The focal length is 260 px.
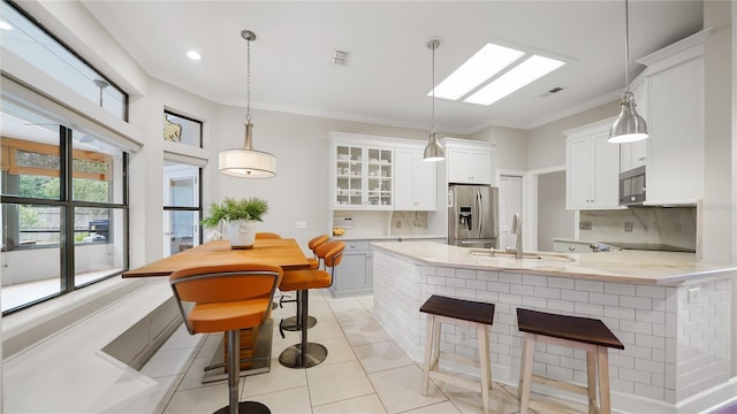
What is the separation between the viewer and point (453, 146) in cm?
471

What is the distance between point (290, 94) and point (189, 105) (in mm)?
1365

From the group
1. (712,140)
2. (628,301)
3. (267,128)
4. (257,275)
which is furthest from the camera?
(267,128)

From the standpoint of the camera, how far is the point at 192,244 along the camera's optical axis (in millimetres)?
3844

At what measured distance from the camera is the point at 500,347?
201cm

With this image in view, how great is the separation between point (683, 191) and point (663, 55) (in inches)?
49.0

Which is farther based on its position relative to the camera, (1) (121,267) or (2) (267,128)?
(2) (267,128)

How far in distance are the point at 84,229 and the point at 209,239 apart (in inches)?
45.6

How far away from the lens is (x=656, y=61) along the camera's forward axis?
245cm

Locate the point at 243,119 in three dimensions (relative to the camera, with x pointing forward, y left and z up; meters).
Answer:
(4.11, 1.95, 1.38)

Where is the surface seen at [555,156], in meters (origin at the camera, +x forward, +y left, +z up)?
(4.64, -3.31, 0.89)

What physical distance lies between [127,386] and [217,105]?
148 inches

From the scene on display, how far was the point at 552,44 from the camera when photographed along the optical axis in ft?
9.03

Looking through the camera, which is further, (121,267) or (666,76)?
(121,267)

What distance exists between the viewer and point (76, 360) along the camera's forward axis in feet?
4.93

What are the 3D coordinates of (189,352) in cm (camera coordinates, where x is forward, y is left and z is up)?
(242, 165, -134)

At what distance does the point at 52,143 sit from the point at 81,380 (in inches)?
71.0

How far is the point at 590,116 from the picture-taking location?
4.09m

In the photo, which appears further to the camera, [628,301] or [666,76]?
[666,76]

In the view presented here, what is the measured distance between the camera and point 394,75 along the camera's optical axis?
11.1ft

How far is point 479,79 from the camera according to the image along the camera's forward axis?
347cm

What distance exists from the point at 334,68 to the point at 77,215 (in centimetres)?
289

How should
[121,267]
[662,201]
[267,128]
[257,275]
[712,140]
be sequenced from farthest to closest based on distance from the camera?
[267,128], [121,267], [662,201], [712,140], [257,275]
